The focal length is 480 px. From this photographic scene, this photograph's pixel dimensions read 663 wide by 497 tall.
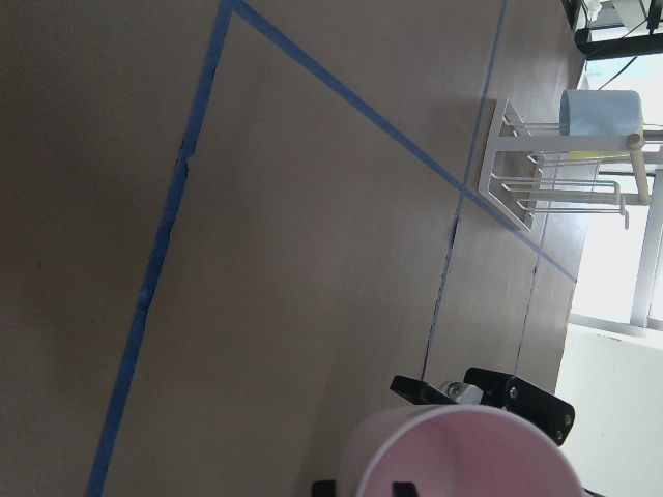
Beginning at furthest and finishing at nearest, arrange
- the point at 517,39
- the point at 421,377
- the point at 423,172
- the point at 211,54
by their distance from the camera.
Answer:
the point at 517,39
the point at 421,377
the point at 423,172
the point at 211,54

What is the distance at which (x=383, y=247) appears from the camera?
18.68 inches

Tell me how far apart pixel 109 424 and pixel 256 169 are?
18.0cm

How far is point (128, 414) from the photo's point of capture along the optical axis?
0.913 ft

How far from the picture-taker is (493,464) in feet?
0.829

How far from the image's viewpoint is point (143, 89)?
25.9 cm

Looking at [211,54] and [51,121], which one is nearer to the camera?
[51,121]

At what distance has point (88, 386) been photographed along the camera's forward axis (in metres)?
0.257

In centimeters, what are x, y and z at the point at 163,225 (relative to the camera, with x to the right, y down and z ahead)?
(-9.8, -1.5, 27.9)

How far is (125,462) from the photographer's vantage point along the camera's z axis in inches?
11.08

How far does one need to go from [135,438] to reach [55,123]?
0.181m

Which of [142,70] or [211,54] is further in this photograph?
[211,54]

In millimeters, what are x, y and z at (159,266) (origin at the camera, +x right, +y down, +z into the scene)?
(-101, 9, 281)

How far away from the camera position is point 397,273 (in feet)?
1.647

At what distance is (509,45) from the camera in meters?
0.658

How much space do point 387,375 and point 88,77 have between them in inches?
15.67

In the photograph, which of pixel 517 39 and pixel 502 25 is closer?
pixel 502 25

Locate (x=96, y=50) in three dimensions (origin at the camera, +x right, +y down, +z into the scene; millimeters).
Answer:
(-116, -99, 237)

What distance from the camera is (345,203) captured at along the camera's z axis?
1.362 ft

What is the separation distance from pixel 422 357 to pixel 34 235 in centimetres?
45.0

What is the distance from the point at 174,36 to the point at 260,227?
13.1 cm

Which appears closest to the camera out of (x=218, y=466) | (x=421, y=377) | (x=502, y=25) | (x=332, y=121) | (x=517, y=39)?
(x=218, y=466)

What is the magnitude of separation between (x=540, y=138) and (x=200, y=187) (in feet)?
1.552
